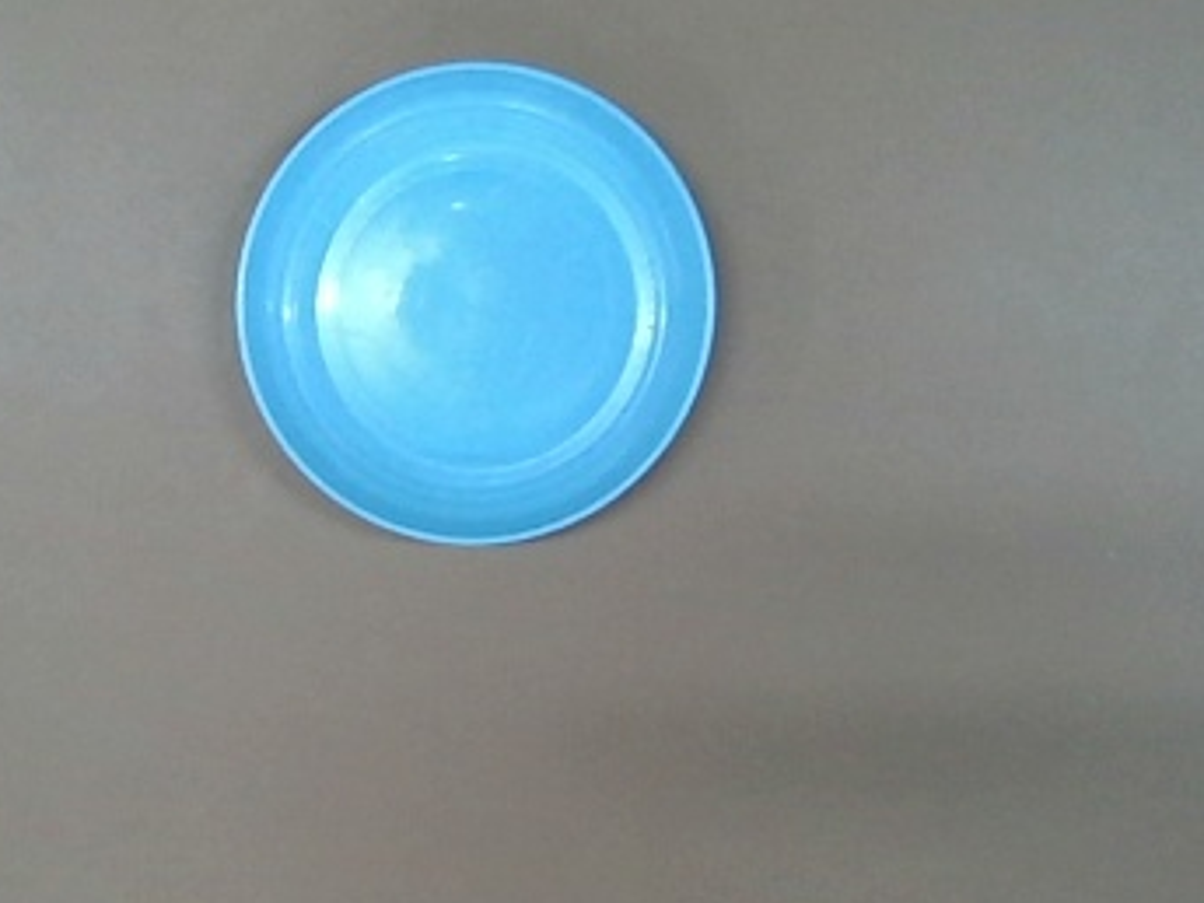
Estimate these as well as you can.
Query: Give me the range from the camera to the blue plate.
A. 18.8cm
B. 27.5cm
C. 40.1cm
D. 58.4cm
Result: D
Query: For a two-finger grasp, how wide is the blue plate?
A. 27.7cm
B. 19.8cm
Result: B
